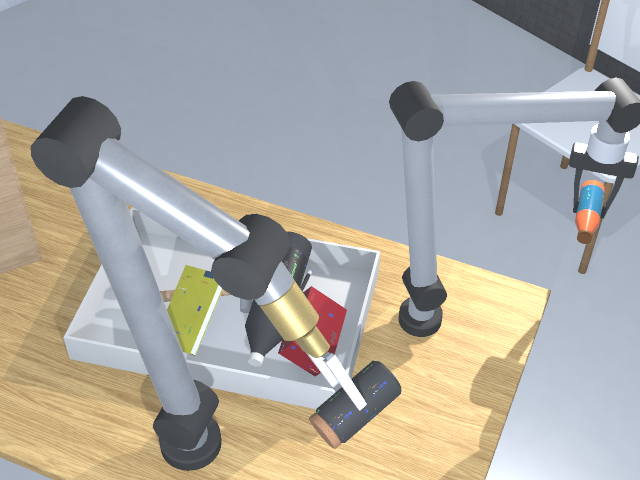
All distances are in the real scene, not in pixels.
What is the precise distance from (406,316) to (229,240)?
0.759 meters

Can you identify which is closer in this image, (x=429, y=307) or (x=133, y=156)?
(x=133, y=156)

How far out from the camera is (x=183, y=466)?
75.97 inches

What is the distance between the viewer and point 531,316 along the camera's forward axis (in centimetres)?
222.0

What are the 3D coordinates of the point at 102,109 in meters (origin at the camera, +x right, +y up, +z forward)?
(-0.319, 0.191, 1.448)

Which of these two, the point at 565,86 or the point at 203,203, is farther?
the point at 565,86

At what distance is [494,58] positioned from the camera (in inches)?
168.28

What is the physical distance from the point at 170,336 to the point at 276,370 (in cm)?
42.9

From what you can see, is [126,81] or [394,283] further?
[126,81]

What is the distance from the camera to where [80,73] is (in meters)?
4.176

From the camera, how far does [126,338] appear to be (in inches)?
85.18

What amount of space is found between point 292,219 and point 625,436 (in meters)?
1.302

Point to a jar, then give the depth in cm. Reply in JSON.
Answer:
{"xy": [345, 413], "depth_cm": 162.2}

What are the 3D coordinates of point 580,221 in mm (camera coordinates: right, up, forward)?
(548, 39, 2080)

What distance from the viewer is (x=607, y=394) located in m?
3.081

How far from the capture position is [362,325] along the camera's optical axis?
2.139 meters

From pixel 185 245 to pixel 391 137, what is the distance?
67.70 inches

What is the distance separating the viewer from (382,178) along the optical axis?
12.296 ft
